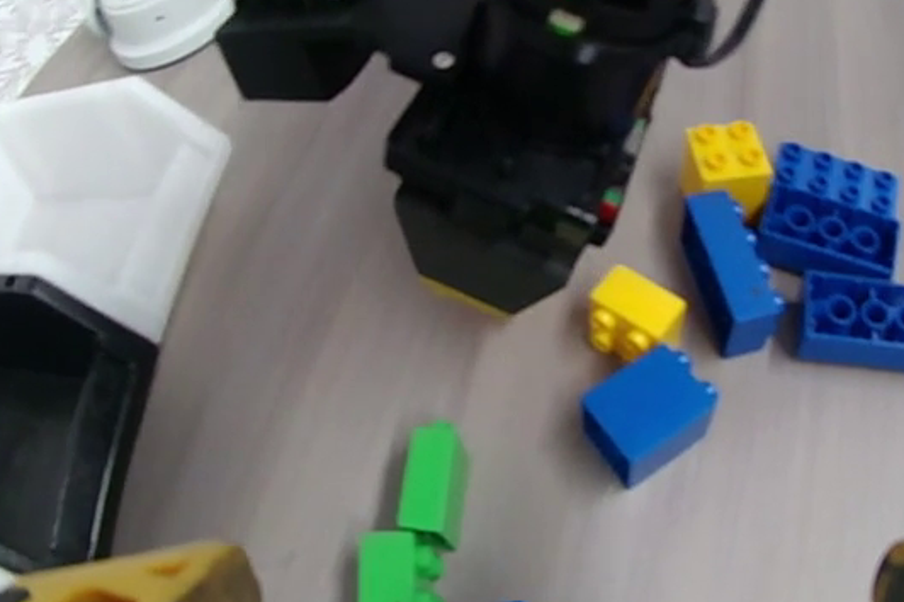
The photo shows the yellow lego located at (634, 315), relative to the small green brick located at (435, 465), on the right.
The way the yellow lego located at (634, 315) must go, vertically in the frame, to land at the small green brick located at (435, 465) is down.
